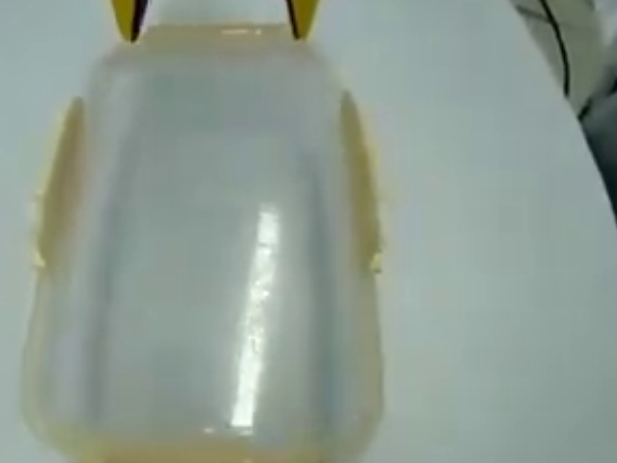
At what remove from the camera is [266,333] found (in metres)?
0.201

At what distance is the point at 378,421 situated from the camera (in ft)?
0.618

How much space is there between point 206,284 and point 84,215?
3.03 inches

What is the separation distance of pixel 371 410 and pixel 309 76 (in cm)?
20.4

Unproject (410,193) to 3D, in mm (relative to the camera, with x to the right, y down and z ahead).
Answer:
(57, -21, 250)

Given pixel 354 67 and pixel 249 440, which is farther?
pixel 354 67

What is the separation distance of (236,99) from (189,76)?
3.8 cm

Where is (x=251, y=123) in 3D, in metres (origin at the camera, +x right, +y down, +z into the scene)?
(-0.031, -0.063, 0.260)

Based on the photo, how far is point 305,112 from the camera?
26.9 centimetres

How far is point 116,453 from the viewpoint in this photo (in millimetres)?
164

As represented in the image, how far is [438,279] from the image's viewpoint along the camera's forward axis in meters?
0.226

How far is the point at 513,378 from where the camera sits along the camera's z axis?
0.677 feet

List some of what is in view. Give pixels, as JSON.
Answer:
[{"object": "clear plastic container", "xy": [204, 254]}]

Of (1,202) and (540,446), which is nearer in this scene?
(540,446)

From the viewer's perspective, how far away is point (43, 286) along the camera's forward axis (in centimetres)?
19.5

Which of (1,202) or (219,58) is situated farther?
(219,58)

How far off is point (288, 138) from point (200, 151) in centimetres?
5.0

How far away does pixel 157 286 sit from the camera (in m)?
0.204
